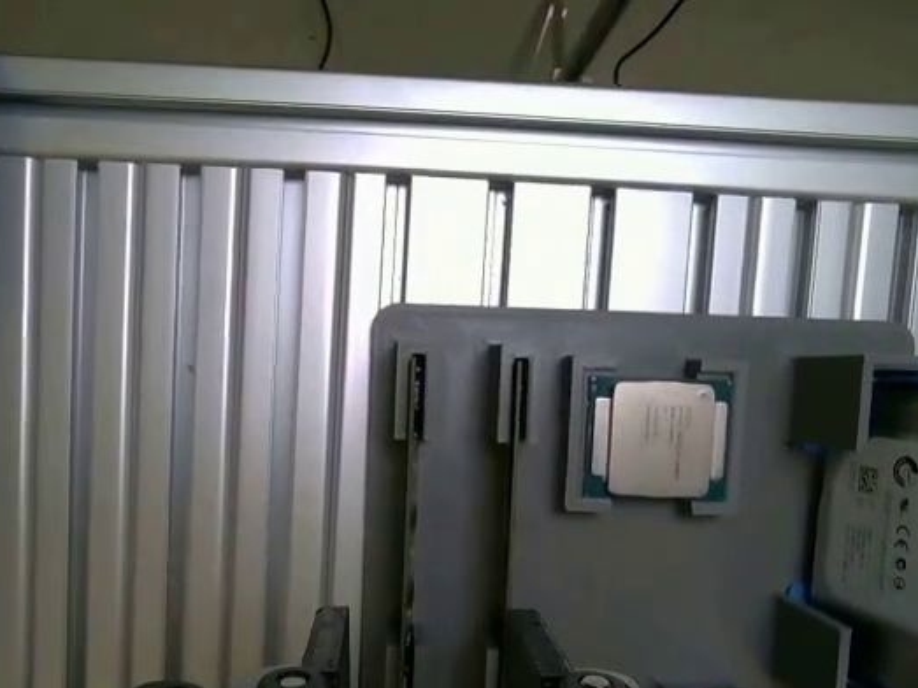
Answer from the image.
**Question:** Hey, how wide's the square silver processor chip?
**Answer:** Best guess: 3.9 centimetres.

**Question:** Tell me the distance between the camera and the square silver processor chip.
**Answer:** Approximately 24.9 centimetres.

